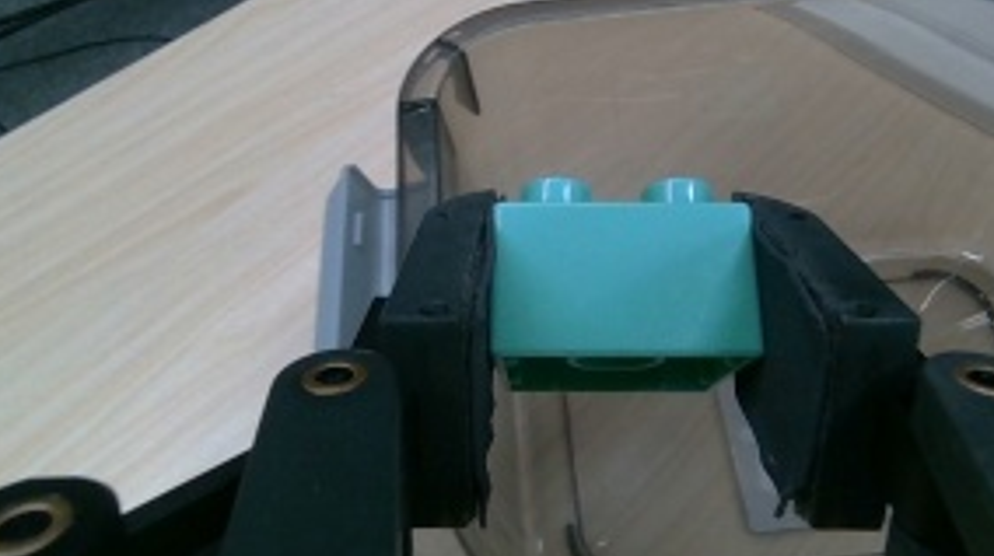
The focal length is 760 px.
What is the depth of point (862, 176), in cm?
27.7
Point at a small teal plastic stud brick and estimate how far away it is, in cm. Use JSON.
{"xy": [624, 278], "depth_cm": 9.7}
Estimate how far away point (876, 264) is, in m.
0.30
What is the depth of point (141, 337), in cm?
30.2
